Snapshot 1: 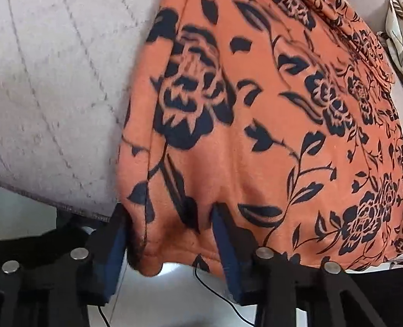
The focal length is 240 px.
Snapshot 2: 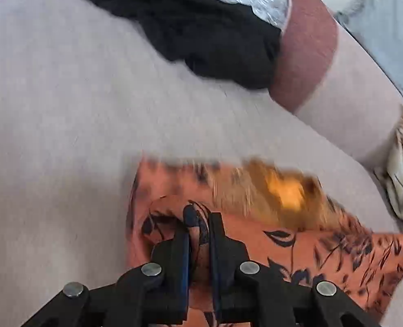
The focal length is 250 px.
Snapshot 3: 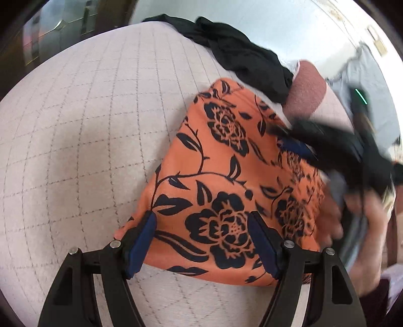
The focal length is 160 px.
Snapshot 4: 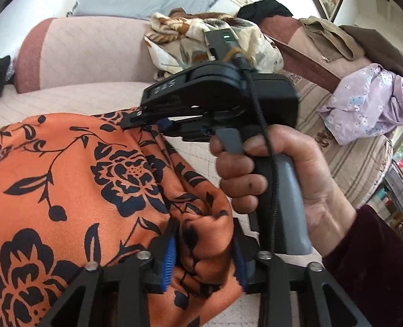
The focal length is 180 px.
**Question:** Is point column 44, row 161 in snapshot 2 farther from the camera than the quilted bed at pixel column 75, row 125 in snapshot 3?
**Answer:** Yes

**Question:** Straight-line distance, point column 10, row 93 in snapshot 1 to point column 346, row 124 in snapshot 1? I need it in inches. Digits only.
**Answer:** 10.5

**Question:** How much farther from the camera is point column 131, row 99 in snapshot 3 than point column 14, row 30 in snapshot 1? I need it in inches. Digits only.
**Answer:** 2.8

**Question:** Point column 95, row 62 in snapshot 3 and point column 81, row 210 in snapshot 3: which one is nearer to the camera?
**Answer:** point column 81, row 210 in snapshot 3

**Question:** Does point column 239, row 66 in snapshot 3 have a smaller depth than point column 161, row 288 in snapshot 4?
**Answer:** No

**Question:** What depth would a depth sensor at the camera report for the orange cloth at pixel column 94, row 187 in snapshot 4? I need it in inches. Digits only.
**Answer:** 4.5

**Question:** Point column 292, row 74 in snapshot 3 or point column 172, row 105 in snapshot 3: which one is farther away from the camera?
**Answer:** point column 292, row 74 in snapshot 3

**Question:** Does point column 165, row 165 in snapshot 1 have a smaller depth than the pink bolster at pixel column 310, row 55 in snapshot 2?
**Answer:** Yes

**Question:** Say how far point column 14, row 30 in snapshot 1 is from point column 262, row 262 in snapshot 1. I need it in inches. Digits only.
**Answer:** 6.3

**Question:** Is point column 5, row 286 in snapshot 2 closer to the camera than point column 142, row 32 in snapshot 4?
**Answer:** Yes

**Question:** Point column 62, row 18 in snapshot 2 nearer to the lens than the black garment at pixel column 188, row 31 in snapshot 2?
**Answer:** Yes

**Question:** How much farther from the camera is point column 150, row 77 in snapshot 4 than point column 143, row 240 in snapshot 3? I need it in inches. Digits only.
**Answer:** 16.8

